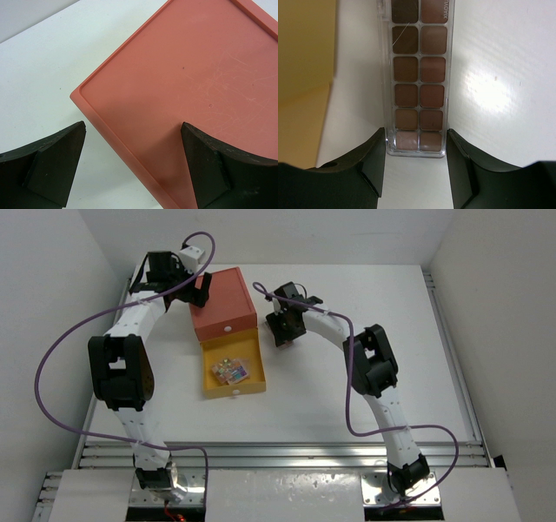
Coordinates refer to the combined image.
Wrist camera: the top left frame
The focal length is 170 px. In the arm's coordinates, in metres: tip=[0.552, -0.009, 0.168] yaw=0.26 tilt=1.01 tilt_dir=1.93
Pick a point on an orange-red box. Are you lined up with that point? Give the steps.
Orange-red box: at (195, 74)
Where the gripper would land if lowered straight down: (133, 125)
Gap right in the picture ≈ 0.056 m
Gap up in the picture ≈ 0.044 m
Picture right, in the arm's axes = (cos(yaw), sin(yaw)) = (cos(0.26), sin(0.26)) = (0.966, 0.257)
Picture up, in the arm's axes = (-sin(yaw), cos(yaw)) = (-0.257, 0.966)
Move = gap right * picture right + gap up * picture up = 0.056 * (0.966, 0.257) + 0.044 * (-0.257, 0.966) = (0.043, 0.057) m
Goal = tip + move = (0.552, -0.009) + (0.043, 0.057) = (0.595, 0.048) m
Distance to move = sqrt(0.043^2 + 0.057^2) = 0.071 m
Lined up (within 0.02 m)? 0.071 >= 0.02, so no
